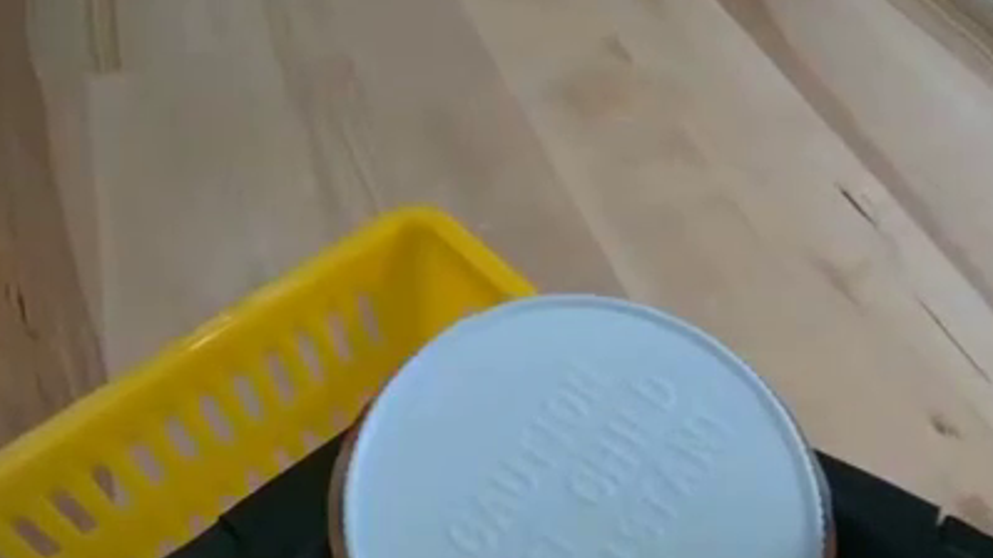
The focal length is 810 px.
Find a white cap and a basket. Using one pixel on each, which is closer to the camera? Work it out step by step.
White cap: at (586, 494), depth ≈ 6.9 cm
Basket: at (115, 482), depth ≈ 14.1 cm
Compare the depths: 6.9 < 14.1
Answer: white cap
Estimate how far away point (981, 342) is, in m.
0.20
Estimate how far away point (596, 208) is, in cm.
23.6
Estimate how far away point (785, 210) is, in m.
0.23
